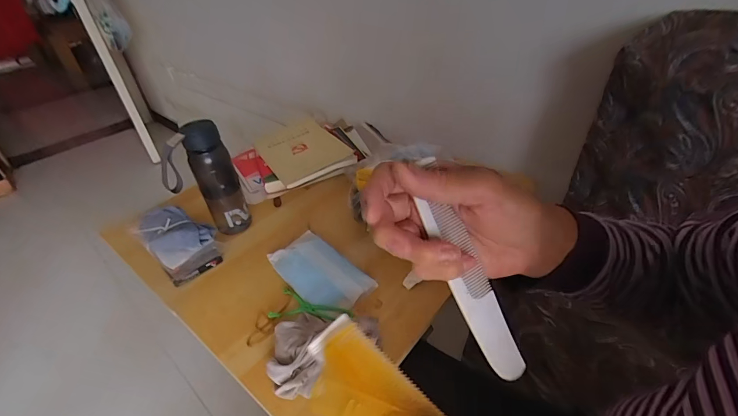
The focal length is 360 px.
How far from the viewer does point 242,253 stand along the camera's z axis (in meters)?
0.693

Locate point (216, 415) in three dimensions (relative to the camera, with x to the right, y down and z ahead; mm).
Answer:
(-413, 559, 972)

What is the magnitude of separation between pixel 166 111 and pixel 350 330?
2.701 m

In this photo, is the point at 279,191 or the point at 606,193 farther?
the point at 279,191

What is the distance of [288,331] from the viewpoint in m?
0.526

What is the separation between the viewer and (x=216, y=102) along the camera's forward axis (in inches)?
71.12

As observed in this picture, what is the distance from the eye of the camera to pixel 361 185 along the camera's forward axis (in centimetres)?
73.2

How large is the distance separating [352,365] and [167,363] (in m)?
1.061

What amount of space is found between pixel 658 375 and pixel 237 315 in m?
0.676

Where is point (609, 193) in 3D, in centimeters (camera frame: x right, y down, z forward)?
(42.4, -2.6, 63.5)

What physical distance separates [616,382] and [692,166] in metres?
0.352

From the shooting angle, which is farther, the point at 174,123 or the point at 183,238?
the point at 174,123

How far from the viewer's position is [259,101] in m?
1.635

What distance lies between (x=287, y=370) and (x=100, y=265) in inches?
45.29

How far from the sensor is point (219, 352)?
0.532 m

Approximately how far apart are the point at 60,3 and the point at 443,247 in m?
2.294

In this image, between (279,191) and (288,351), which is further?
(279,191)

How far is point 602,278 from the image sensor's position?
301mm

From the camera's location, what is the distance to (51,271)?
1.234 meters

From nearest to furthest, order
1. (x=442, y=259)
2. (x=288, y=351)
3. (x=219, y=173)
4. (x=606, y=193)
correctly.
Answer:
1. (x=442, y=259)
2. (x=288, y=351)
3. (x=606, y=193)
4. (x=219, y=173)

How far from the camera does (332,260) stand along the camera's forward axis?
0.627 metres

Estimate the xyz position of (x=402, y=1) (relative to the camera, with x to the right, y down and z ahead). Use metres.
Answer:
(0.049, -0.301, 0.526)

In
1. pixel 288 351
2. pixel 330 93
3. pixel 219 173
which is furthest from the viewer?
pixel 330 93
